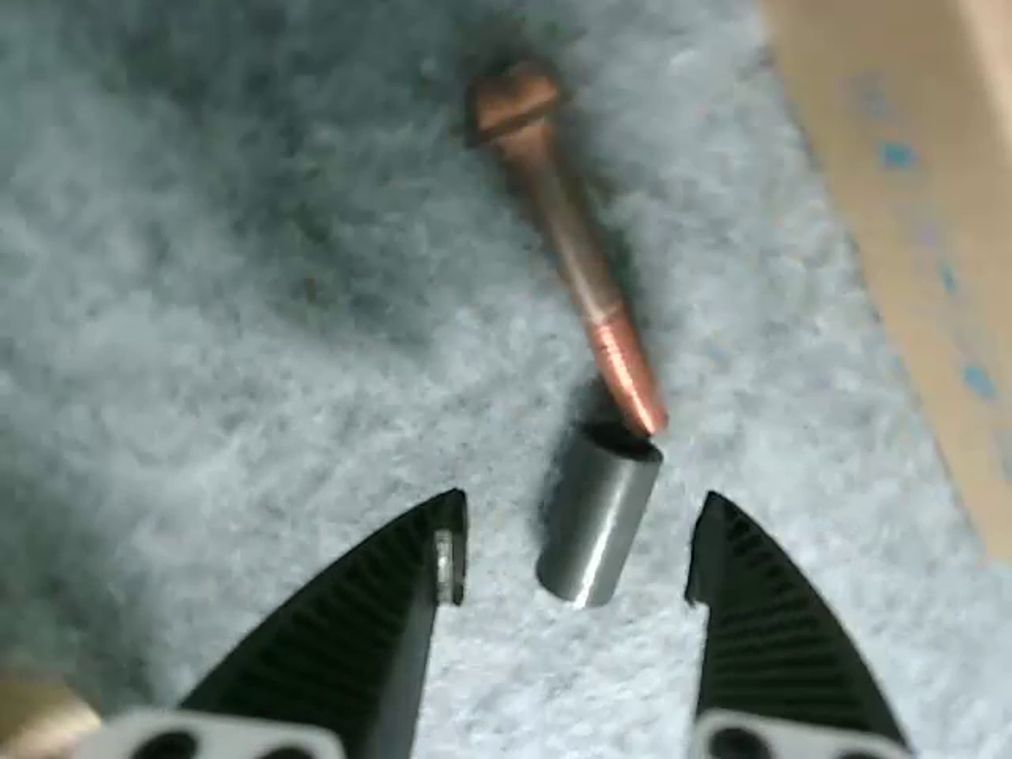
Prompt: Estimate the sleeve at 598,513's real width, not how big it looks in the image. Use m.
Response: About 0.020 m.

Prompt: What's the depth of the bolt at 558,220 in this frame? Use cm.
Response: The camera is 13.4 cm from the bolt at 558,220.

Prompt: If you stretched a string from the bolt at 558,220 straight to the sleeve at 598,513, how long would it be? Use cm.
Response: Straight line: 5.9 cm.

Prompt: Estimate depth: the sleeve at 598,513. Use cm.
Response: That's 14.6 cm.

